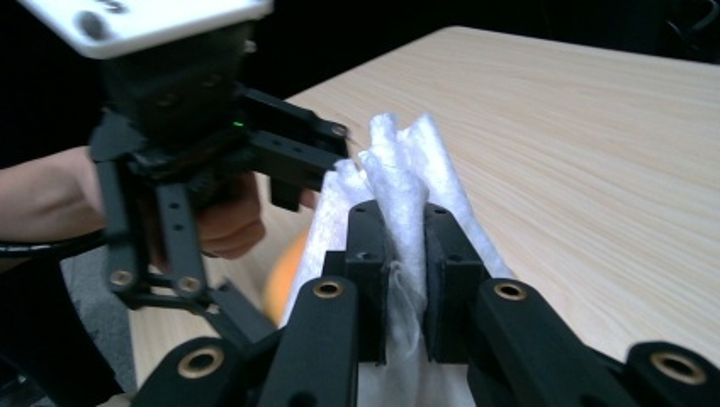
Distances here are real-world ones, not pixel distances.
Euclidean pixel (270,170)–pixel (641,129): 0.34 meters
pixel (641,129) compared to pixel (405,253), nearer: pixel (405,253)
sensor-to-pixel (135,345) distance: 0.27 meters
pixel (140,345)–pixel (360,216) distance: 0.26 meters
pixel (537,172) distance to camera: 0.32 meters
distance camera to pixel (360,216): 0.09 meters
